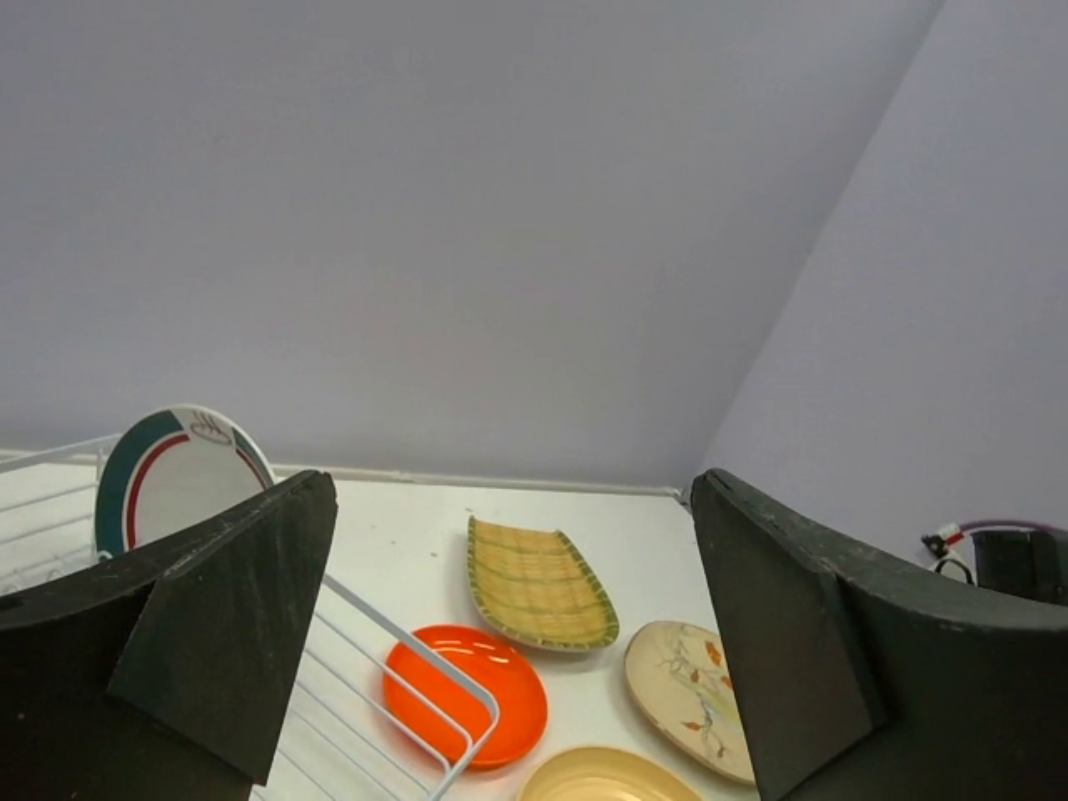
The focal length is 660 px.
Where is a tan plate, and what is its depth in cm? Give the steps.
Position in the image: (536, 591)
Opposite edges: (469, 577), (607, 598)
Size in pixels = √((607 − 469)² + (598 − 577)²) = 140 px
Real size ≈ 16.2 cm
Distance from the camera = focal length × real size / size in pixels = 660 × 16.2 / 140 = 76.4 cm
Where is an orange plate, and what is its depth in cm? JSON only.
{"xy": [479, 654], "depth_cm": 62.0}
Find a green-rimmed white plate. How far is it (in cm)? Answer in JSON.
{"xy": [184, 466], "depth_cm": 48.9}
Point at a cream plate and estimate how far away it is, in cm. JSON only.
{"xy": [579, 775], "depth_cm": 53.8}
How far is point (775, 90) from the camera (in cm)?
83.4
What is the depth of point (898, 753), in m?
0.07
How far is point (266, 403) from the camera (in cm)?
75.8
